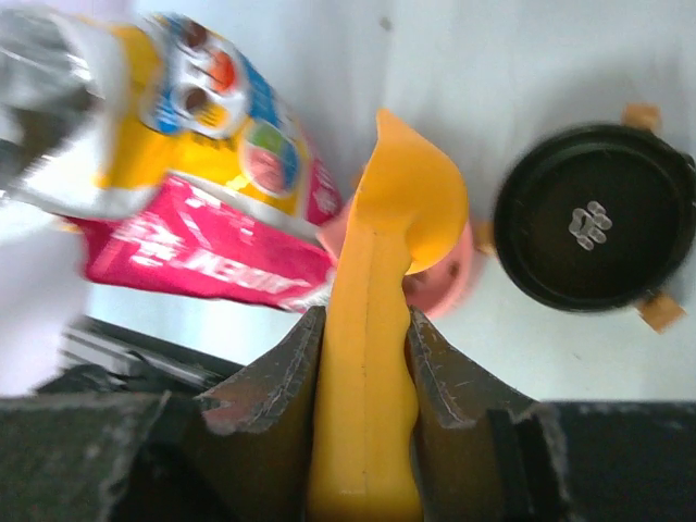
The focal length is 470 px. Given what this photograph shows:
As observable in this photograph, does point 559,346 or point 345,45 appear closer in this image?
point 559,346

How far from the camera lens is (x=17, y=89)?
1.207 ft

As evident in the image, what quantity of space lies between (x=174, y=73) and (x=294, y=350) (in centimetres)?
30.0

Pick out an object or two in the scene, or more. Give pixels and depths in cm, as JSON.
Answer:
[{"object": "scoop", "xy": [404, 197], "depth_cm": 17.2}, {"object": "pink bowl", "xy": [451, 281], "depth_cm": 37.9}, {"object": "black bowl", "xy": [597, 218], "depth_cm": 32.4}]

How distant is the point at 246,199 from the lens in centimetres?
36.5

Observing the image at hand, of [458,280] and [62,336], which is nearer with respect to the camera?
[458,280]

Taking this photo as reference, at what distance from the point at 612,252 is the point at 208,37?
332 millimetres

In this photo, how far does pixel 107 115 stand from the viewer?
0.891ft

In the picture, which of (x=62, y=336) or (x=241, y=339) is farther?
(x=62, y=336)

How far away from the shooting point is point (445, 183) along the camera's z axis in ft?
0.603

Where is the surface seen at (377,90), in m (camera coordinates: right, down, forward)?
(0.031, -0.174, 0.478)

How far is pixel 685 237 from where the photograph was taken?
27.3 centimetres

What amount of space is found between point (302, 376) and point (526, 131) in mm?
359

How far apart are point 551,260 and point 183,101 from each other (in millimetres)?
293

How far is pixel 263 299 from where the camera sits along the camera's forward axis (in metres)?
0.425

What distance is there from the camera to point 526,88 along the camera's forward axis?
1.273 ft

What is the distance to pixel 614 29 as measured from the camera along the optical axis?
0.351m

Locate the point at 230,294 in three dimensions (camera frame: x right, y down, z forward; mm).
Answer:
(-100, 28, 405)
